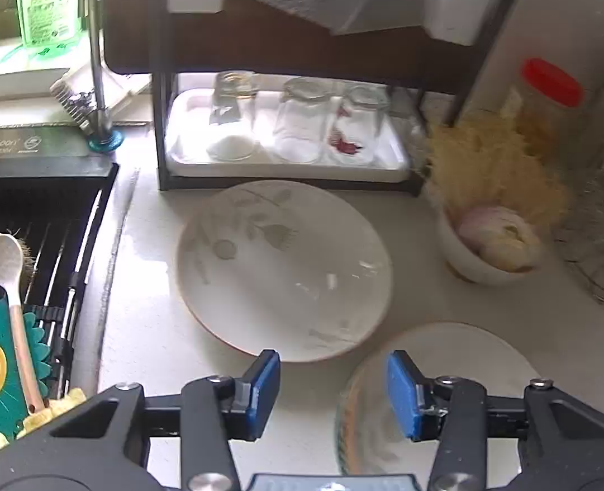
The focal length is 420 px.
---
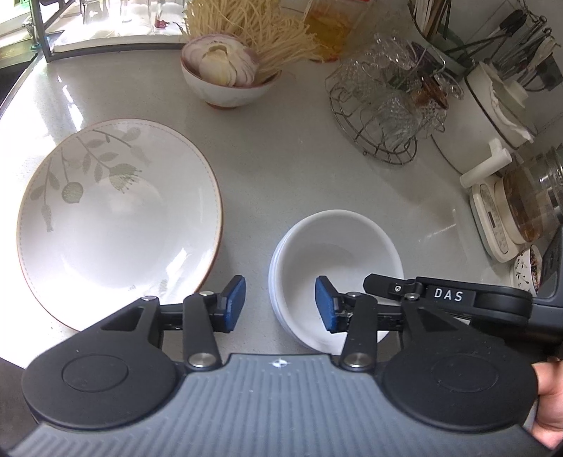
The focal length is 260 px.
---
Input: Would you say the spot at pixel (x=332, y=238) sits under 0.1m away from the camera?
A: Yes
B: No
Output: B
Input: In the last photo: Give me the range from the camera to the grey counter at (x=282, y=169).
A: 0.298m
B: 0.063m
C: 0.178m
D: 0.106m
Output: A
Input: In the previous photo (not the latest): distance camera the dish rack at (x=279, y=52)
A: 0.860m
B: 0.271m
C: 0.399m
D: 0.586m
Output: C
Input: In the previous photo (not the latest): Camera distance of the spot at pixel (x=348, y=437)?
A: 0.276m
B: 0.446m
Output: A
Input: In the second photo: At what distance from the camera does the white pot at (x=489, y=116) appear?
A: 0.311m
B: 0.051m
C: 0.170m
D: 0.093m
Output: A
